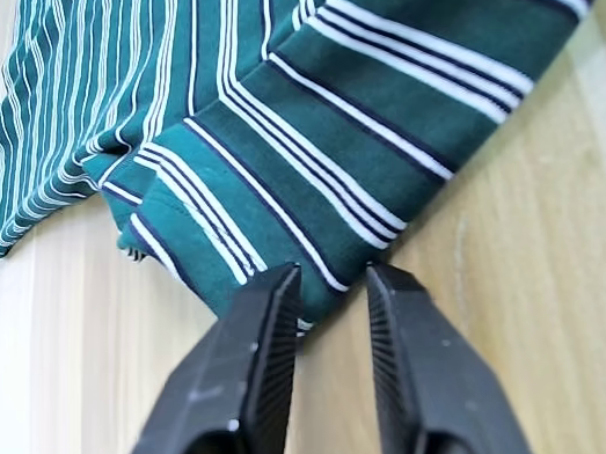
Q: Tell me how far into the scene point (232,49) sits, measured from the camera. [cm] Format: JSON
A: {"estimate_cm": 13.6}
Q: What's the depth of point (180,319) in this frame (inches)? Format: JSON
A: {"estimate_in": 5.8}
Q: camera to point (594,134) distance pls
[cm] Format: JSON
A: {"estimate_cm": 7.2}
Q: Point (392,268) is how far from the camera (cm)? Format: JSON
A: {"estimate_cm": 9.3}
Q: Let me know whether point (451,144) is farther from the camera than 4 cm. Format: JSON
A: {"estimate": true}
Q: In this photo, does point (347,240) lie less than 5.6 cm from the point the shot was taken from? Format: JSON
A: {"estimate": false}
